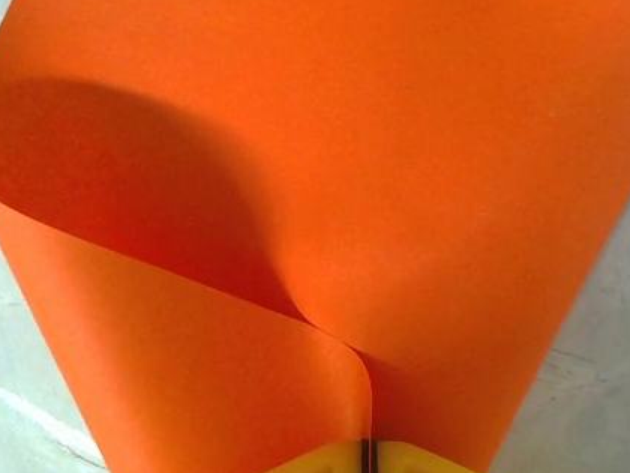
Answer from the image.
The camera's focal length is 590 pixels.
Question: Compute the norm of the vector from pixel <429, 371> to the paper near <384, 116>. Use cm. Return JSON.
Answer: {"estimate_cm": 3.7}

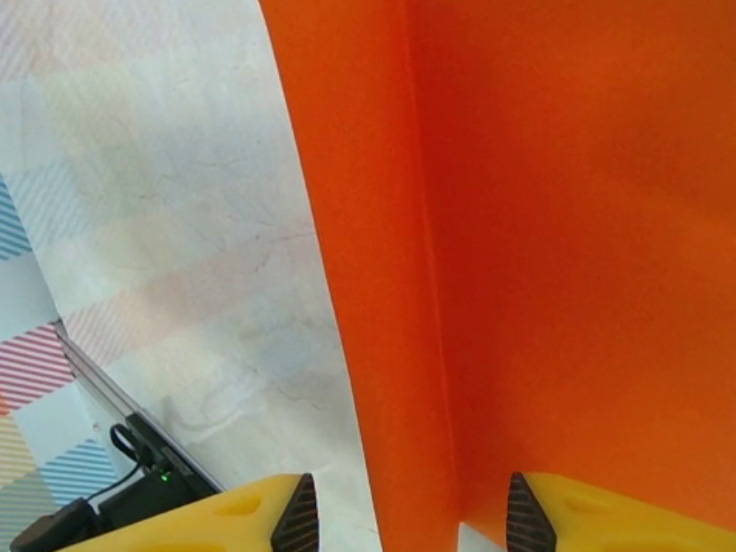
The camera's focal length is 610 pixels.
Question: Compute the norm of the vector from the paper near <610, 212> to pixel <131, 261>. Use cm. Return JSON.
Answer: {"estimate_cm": 33.7}

